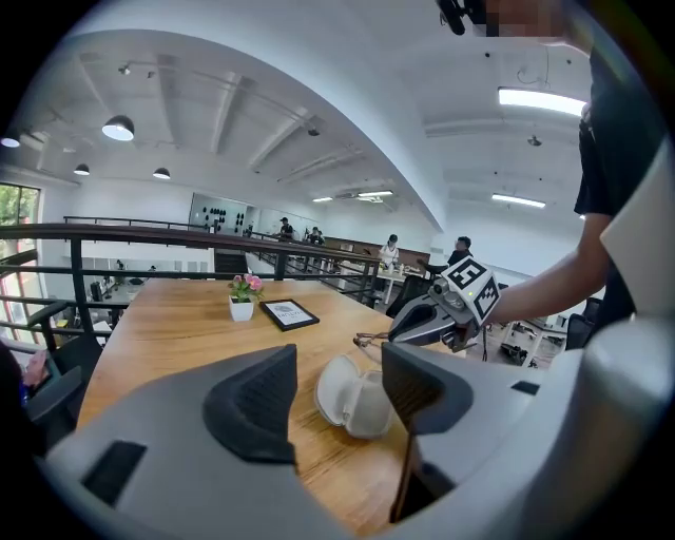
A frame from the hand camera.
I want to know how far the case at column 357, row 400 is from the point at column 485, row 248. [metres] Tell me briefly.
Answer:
Close to 5.17 m.
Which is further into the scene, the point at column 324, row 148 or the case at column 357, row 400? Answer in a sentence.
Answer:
The point at column 324, row 148 is further.
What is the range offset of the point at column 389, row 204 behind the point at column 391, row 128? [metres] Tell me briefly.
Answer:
By about 3.40 m.
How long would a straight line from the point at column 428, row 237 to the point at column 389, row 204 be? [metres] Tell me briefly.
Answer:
Close to 1.67 m.
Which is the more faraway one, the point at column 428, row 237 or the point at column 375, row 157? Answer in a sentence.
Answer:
I think the point at column 428, row 237.
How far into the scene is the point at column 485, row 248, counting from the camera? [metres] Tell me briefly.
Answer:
Estimated at 3.42 m.
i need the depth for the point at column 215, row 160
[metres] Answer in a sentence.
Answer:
That's 3.80 m.
